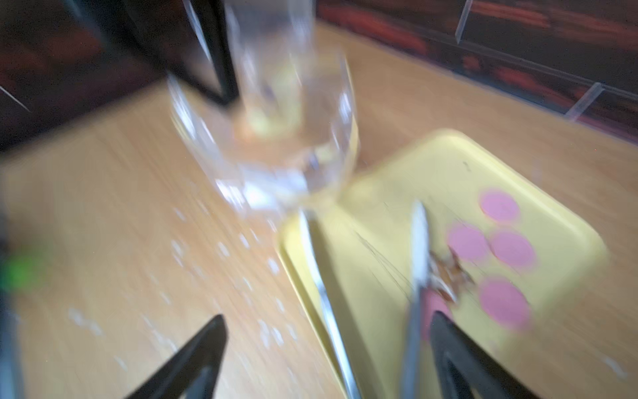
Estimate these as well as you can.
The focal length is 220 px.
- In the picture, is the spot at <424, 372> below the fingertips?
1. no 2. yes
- 2
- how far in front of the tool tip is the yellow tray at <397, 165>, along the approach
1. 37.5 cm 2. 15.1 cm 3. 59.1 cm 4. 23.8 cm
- 4
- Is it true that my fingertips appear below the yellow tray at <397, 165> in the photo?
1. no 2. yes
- 2
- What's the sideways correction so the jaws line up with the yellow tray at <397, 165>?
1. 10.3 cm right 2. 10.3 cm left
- 1
